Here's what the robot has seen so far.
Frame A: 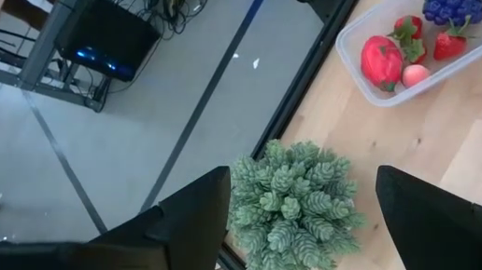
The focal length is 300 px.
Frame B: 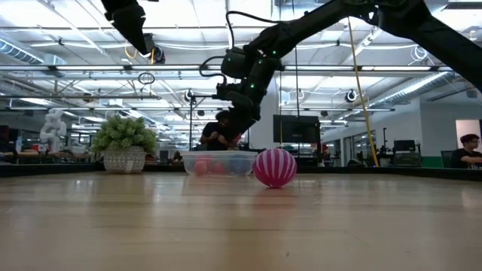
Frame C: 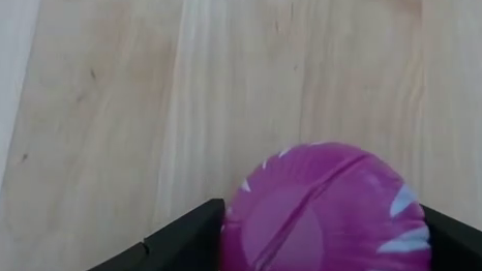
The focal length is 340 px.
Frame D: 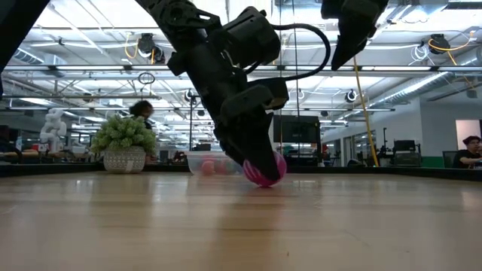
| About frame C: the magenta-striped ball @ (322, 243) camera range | 7.6 centimetres |
